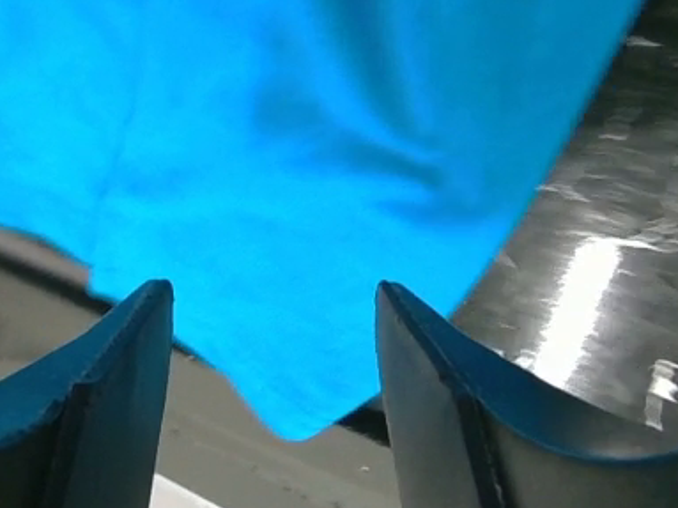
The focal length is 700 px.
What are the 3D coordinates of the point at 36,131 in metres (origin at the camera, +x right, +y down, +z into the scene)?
(-0.102, -0.041, 0.224)

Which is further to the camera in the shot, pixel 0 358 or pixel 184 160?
pixel 0 358

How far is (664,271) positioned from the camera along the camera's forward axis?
0.550 feet

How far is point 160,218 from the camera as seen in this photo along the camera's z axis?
0.223 meters

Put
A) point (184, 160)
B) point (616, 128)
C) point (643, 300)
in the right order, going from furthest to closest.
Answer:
point (184, 160)
point (643, 300)
point (616, 128)

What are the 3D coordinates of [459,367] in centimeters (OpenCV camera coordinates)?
(1.6, 1.5, 9.8)

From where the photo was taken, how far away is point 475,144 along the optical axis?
0.529 feet

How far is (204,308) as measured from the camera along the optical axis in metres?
0.245

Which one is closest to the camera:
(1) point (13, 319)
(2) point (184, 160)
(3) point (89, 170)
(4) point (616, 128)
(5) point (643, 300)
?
(4) point (616, 128)

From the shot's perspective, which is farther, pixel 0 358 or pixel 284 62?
pixel 0 358

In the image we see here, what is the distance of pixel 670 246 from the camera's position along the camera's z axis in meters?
0.163

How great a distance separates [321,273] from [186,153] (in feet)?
0.177

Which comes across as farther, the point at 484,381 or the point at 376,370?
the point at 376,370

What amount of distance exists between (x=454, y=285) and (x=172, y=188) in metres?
0.090

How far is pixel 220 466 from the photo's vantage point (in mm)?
337

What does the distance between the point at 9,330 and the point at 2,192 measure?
4.94 inches

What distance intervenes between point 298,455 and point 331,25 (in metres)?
0.199

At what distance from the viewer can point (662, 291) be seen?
17.1cm

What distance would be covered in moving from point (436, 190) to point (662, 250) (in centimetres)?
5.3

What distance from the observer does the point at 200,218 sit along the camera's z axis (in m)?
0.216

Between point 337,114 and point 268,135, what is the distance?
2.4 centimetres

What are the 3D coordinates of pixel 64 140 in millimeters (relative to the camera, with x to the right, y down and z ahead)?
(-91, -38, 222)

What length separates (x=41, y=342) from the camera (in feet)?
1.122
